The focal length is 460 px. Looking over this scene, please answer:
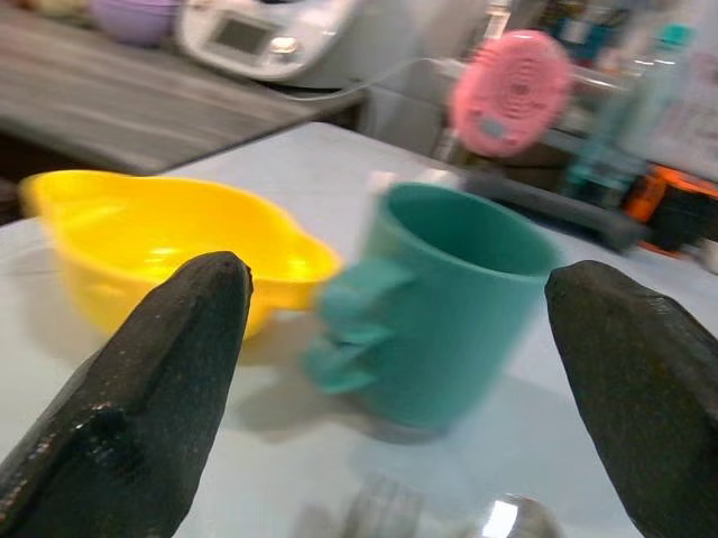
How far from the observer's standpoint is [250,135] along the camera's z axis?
0.535 metres

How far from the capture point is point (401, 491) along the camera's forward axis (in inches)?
6.94

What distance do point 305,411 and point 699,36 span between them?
600 millimetres

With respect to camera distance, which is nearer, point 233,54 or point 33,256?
point 33,256

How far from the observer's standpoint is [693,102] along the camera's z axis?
1.770 ft

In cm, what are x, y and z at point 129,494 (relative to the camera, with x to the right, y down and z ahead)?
(-3.0, 3.0, 5.8)

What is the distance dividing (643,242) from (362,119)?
60.4 cm

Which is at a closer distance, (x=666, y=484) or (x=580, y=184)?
(x=666, y=484)

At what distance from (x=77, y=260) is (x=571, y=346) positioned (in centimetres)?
16.6

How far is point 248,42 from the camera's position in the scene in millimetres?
755

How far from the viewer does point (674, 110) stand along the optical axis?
54.7cm

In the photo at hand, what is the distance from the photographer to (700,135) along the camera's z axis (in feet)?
1.815

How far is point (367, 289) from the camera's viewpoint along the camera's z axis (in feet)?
0.512

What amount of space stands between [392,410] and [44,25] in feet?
3.144

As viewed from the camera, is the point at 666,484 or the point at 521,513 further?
the point at 521,513

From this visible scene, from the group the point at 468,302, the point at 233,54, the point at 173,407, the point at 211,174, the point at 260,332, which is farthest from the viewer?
the point at 233,54

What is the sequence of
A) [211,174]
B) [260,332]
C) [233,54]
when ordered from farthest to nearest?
1. [233,54]
2. [211,174]
3. [260,332]

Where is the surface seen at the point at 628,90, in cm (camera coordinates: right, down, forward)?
(32.1, -20.7, 54.7)

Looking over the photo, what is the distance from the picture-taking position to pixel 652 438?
0.066 meters

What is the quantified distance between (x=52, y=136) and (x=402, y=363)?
409mm

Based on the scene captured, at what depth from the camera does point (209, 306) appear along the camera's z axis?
0.245ft

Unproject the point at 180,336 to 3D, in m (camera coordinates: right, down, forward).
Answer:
(-0.026, 0.011, 0.065)

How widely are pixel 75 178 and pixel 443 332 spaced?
190 millimetres
